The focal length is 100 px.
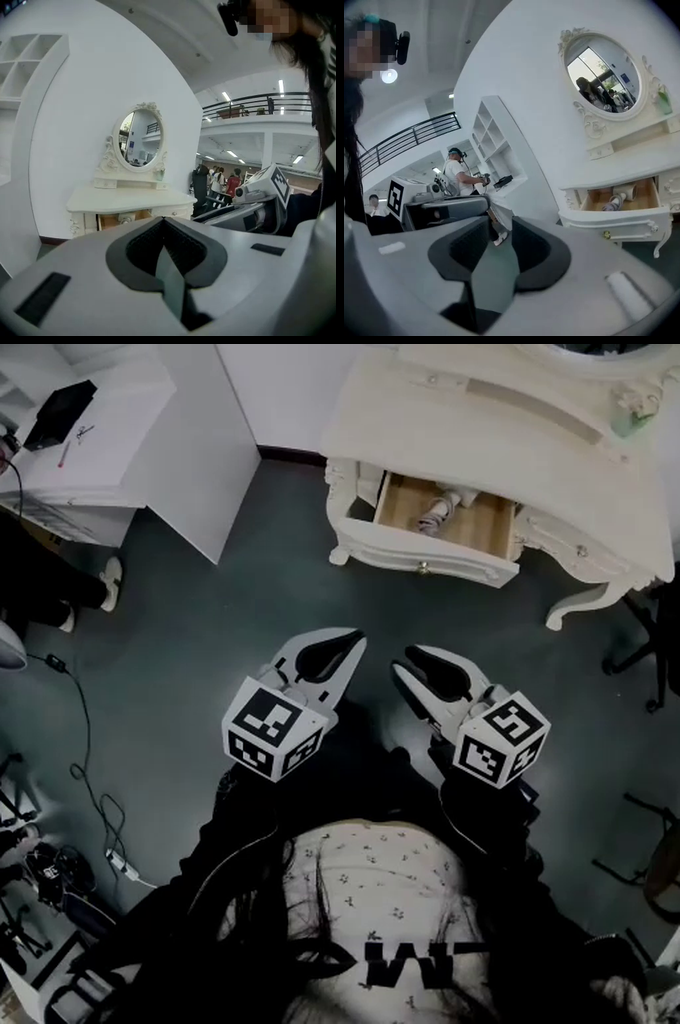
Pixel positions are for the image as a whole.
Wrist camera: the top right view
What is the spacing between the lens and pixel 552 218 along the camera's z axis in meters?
1.12

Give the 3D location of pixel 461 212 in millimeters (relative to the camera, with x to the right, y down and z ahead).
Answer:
(-64, 57, 110)

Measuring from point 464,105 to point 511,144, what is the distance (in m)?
2.05

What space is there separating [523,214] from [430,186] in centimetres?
97.1

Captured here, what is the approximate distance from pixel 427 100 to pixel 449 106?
890 mm

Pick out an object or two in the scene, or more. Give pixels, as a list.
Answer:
- oval mirror (604, 72)

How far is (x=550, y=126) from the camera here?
853 mm

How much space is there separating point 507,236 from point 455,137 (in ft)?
9.55

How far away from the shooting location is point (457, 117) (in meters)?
2.98

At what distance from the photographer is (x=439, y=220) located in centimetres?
9.7

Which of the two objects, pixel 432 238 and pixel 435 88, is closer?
pixel 432 238

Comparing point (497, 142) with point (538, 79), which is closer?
point (538, 79)

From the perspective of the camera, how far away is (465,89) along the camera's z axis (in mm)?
1705

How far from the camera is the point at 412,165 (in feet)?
6.90

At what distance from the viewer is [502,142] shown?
1127 mm

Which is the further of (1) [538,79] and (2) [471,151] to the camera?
(2) [471,151]

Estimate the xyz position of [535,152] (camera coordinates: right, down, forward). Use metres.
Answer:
(0.270, -0.177, 1.134)

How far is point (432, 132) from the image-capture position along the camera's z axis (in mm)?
2451
